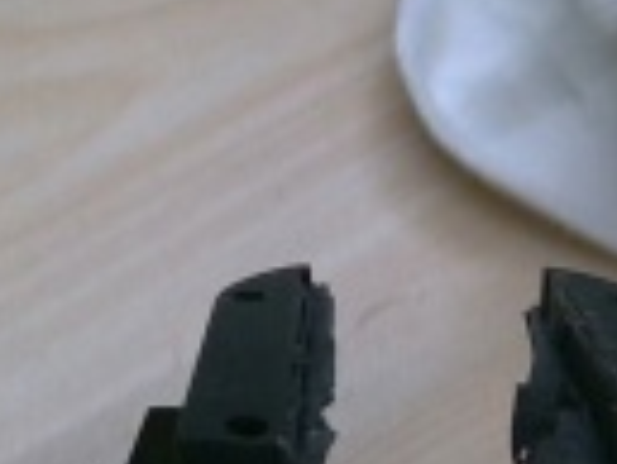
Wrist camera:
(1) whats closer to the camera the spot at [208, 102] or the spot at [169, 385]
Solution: the spot at [169, 385]
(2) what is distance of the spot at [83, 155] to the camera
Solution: 17 centimetres
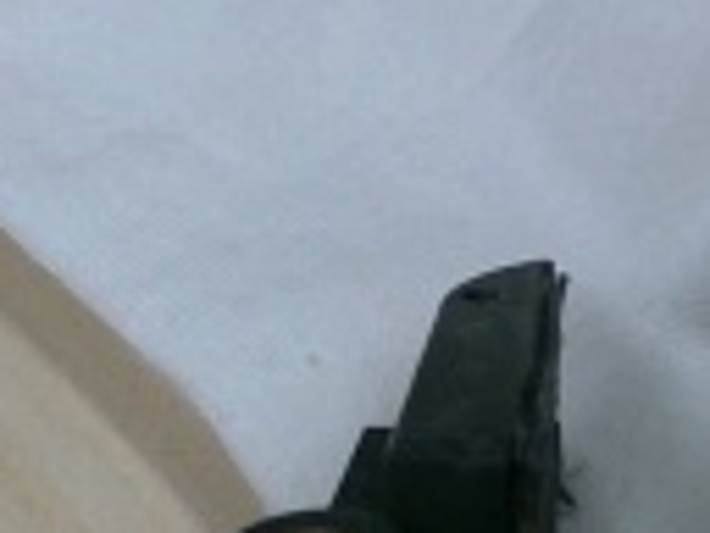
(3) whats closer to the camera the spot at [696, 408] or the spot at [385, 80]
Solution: the spot at [696, 408]
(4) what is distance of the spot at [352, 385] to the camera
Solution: 10 centimetres
